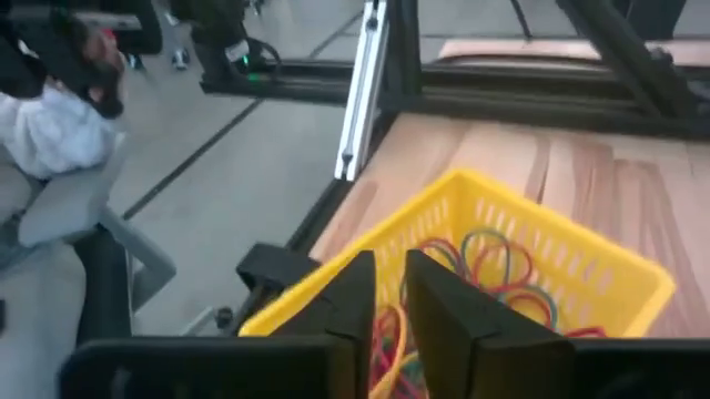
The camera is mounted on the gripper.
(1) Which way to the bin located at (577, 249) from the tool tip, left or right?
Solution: Looks like right.
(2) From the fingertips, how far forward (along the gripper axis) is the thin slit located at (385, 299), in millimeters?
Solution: 76 millimeters from the fingertips.
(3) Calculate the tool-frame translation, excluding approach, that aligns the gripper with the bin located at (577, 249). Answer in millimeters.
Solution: The gripper should go 92 millimeters to the right and 24 millimeters down.
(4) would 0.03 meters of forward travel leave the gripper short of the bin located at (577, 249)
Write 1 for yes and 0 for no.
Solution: 1
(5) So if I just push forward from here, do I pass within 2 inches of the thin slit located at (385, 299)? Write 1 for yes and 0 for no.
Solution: 0
